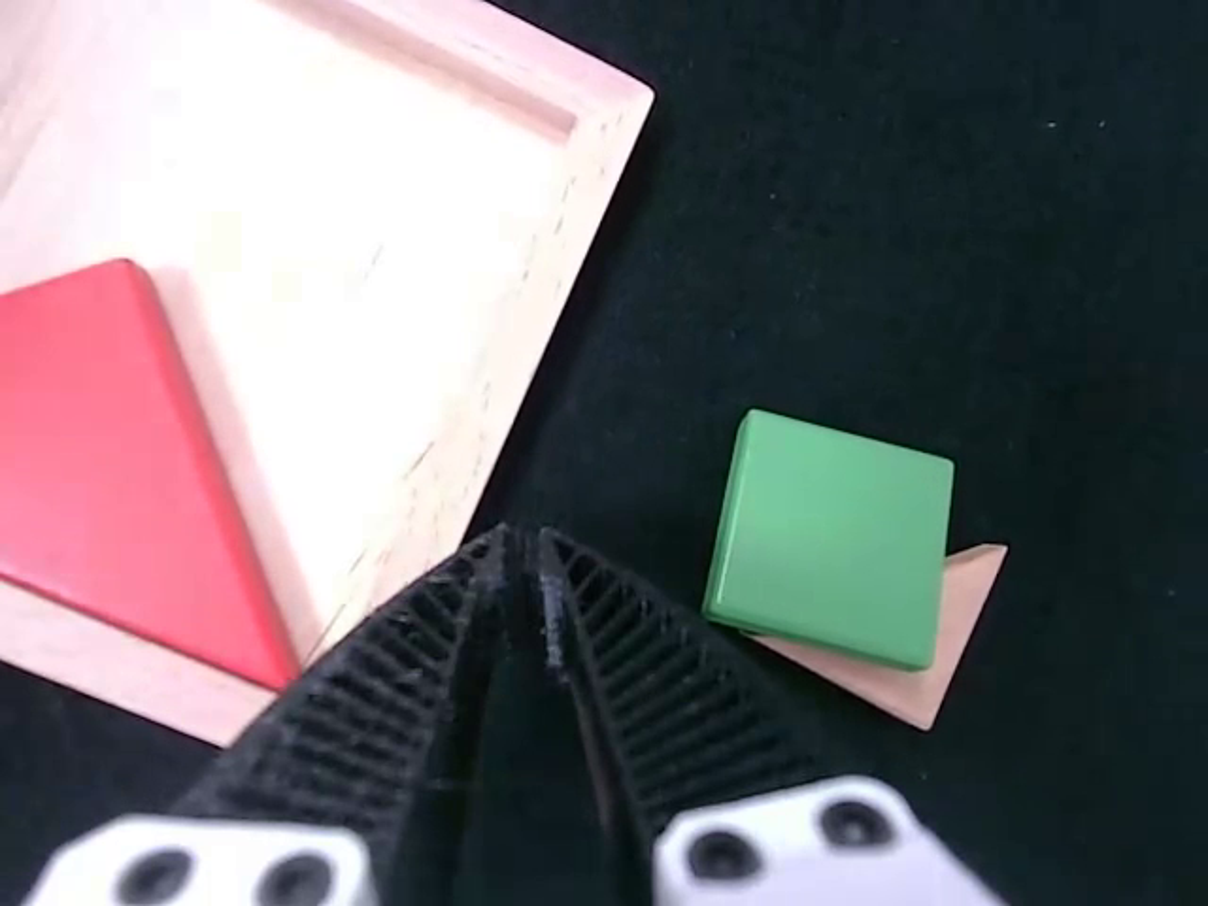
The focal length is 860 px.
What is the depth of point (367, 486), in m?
0.137
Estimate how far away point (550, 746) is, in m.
0.139
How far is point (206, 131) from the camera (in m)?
0.137
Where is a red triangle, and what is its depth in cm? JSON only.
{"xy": [114, 453], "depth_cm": 12.9}
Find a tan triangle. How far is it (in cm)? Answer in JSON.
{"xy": [937, 663], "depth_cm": 14.3}
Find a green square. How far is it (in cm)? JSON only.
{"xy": [831, 536], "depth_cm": 13.5}
